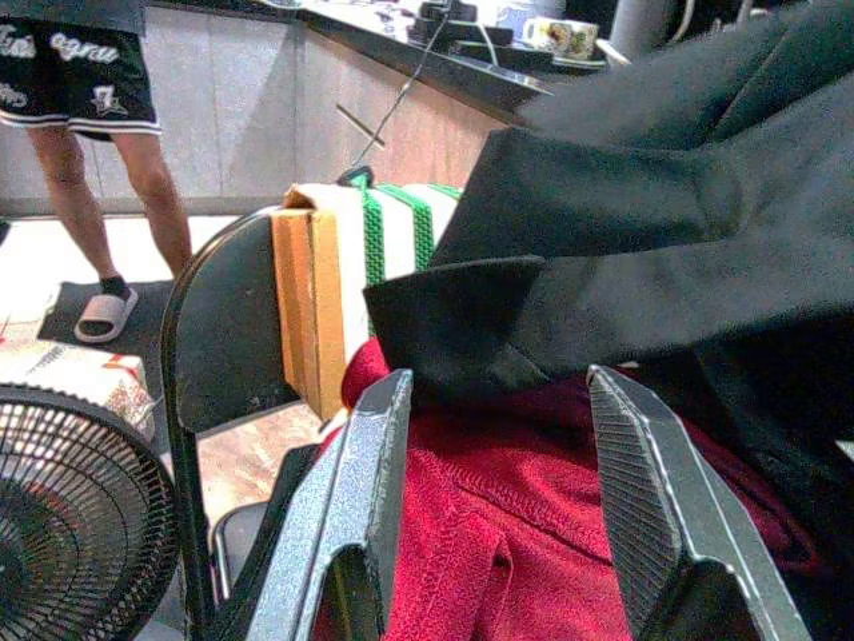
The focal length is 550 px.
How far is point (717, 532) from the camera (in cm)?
6.9
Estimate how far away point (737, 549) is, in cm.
6.7
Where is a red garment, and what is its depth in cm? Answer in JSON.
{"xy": [505, 557], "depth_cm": 16.1}
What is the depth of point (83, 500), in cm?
48.6
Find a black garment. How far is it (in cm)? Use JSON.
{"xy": [87, 66], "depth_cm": 110.6}
